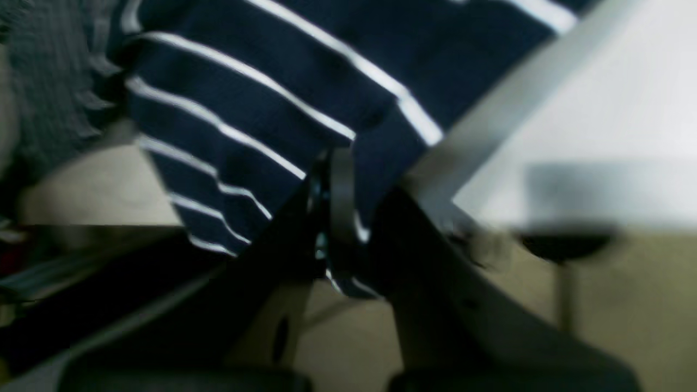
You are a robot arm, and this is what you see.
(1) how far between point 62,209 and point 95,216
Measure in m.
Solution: 0.114
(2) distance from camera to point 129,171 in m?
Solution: 0.235
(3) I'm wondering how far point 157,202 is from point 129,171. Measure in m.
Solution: 0.037
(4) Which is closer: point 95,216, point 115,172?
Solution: point 115,172
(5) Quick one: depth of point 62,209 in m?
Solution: 0.378
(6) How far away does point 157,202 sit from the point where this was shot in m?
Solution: 0.230
